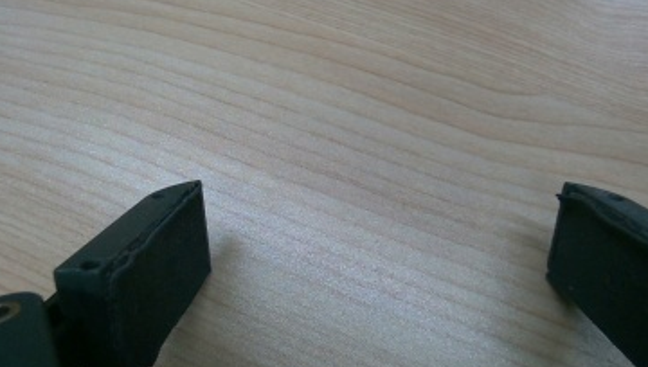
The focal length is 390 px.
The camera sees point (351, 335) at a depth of 3.7 inches.
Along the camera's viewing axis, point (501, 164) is 4.4 inches out.
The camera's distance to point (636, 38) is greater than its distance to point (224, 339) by 1.3 inches.
